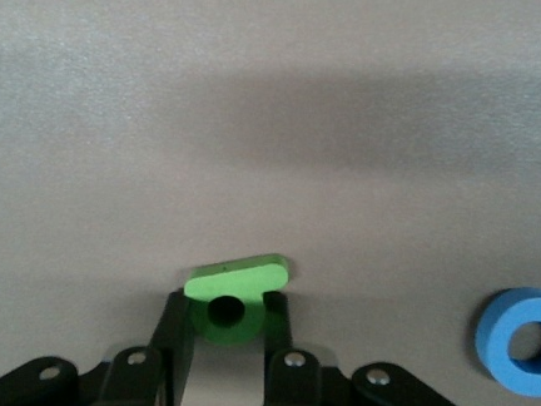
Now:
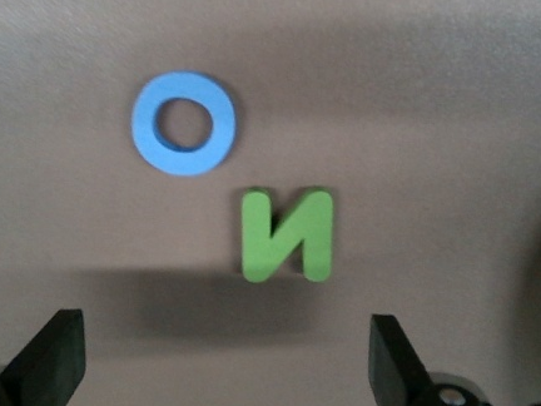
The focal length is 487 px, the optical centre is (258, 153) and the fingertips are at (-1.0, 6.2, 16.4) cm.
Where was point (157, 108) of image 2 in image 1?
[515, 330]
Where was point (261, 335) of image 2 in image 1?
out of view
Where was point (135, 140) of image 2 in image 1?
[488, 358]
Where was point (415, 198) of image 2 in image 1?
out of view
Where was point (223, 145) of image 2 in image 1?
out of view
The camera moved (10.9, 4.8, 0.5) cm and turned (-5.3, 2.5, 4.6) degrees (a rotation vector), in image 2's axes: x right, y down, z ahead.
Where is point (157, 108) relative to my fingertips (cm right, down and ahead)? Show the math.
In image 1: (515, 330)
Lens distortion: small
With the camera's turn undone = (515, 330) rotated by (5.3, -2.5, -4.6) degrees = (493, 258)
Parallax in x = 493 − 157 = 336 px
Pixels from centre = 493 − 258 = 235 px
Depth = (focal length × move right − pixels from centre × move ahead) ÷ parallax = (487 × 10.9 − 235 × 0.5) ÷ 336 = (5308.3 − 117.5) ÷ 336 = 5190.8 ÷ 336 = 15.4 cm
Right of the camera = (x − centre x) × depth ÷ focal length = (157 − 258) × 15.4 ÷ 487 = -3.2 cm
Down from the camera = (y − centre y) × depth ÷ focal length = (108 − 153) × 15.4 ÷ 487 = -1.4 cm
Offset = (right, down, depth) − fingertips = (-3.2, -1.4, 15.4) − (-1.0, 6.2, 16.4) = (-2.2, -7.6, -1.0) cm
Is that point where the fingertips would close? no
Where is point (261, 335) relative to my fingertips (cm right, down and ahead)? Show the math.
In image 1: out of view, so can't triangulate
Estimated depth ≈ 17.5 cm
Right of the camera = (x − centre x) × depth ÷ focal length = (261 − 258) × 17.5 ÷ 487 = 0.1 cm
Down from the camera = (y − centre y) × depth ÷ focal length = (335 − 153) × 17.5 ÷ 487 = 6.5 cm
Offset = (right, down, depth) − fingertips = (0.1, 6.5, 17.5) − (-1.0, 6.2, 16.4) = (1.1, 0.3, 1.1) cm
Is that point where the fingertips would close? maybe
